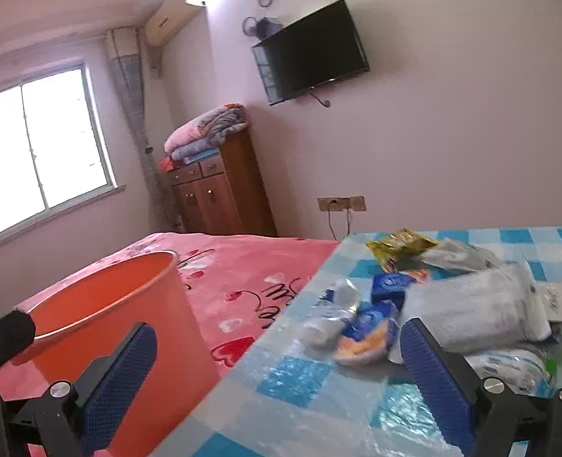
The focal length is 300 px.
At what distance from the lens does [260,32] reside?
1.664 m

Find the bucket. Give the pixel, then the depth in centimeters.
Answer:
[121, 306], 20.5 centimeters

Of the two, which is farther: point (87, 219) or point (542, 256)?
point (87, 219)

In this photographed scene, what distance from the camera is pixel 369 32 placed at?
4.215 feet

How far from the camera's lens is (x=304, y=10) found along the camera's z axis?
4.761ft

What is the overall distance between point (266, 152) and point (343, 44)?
1.004 meters

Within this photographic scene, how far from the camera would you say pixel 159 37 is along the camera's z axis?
7.514 feet

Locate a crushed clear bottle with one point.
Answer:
[327, 311]

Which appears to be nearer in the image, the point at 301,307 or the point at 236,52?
the point at 301,307

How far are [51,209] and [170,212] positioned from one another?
1195mm

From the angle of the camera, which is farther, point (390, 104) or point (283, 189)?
point (283, 189)

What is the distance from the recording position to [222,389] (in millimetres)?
266

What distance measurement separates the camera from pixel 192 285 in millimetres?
840

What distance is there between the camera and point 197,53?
87.61 inches

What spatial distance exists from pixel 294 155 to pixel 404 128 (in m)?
0.800

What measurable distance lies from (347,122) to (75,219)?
2367 mm

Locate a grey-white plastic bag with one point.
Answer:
(470, 311)

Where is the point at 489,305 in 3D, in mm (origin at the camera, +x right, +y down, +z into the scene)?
(179, 64, 210)

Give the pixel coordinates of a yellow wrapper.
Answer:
(401, 242)

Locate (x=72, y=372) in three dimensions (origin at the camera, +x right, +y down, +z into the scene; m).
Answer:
(-0.165, 0.112, 0.177)

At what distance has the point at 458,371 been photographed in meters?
0.071
